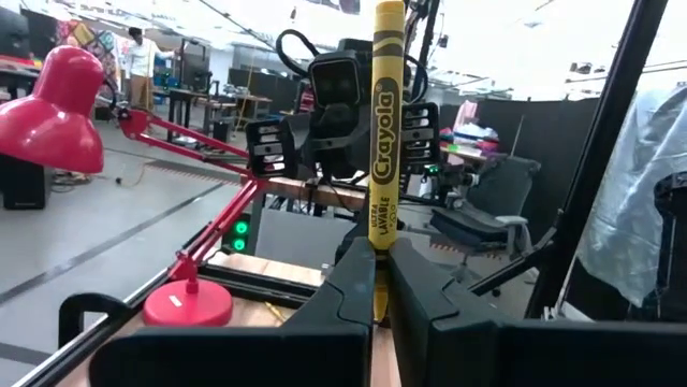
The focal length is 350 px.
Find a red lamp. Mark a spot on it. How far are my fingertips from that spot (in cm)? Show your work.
Where the fingertips would meet: at (377, 257), depth ≈ 11.0 cm
Red lamp: at (48, 134), depth ≈ 38.4 cm
Ahead = object depth - fingertip depth = 38.4 - 11.0 = 27.4 cm
Right of the fingertips ≈ -34.1 cm
Down from the fingertips ≈ -8.7 cm
Distance = √(ahead² + right² + down²) = √(27.4² + (-34.1)² + (-8.7)²) = 44.6 cm
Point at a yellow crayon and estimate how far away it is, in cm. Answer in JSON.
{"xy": [390, 17], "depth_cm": 9.3}
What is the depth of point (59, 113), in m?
0.39
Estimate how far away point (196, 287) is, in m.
0.64
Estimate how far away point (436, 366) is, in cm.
5.8
